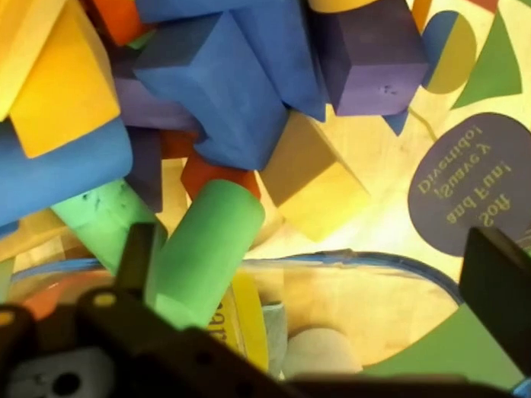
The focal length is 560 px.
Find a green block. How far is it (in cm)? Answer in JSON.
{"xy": [212, 246], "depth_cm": 27.0}
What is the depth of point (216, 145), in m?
0.283
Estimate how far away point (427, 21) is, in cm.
25.8
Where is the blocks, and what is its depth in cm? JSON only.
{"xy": [212, 86], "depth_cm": 24.8}
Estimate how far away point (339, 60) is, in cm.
25.8
